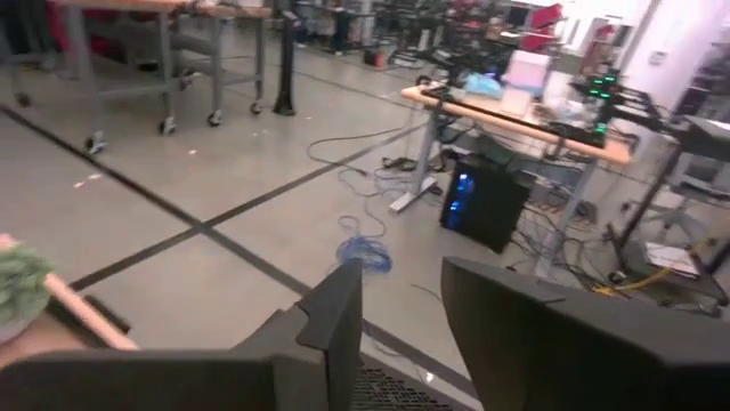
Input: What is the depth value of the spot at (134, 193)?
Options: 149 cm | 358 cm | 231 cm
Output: 231 cm
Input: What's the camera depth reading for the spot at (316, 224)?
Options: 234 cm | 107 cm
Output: 234 cm
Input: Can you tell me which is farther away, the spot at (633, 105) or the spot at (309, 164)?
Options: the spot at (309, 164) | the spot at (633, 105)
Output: the spot at (309, 164)
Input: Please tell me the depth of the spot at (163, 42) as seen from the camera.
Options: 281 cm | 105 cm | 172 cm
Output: 281 cm
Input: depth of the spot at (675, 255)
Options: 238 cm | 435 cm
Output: 238 cm
